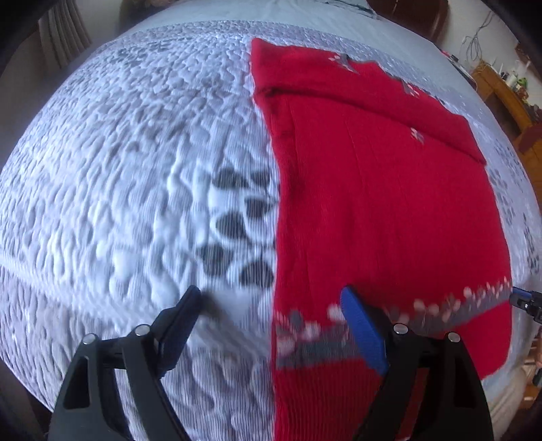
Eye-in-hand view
<question>Say how much deeper pixel (399, 119) sits than pixel (205, 124). (in metres)</question>
<answer>0.047</answer>
<question>If you measured from the camera, would pixel (213, 208) or pixel (410, 206) be closer?</question>
<answer>pixel (213, 208)</answer>
<question>Pixel (113, 207) — depth (metres)?</question>
<answer>0.125</answer>
<question>What's the additional depth of pixel (441, 300) compared with pixel (375, 374) (metres)?</question>
<answer>0.025</answer>
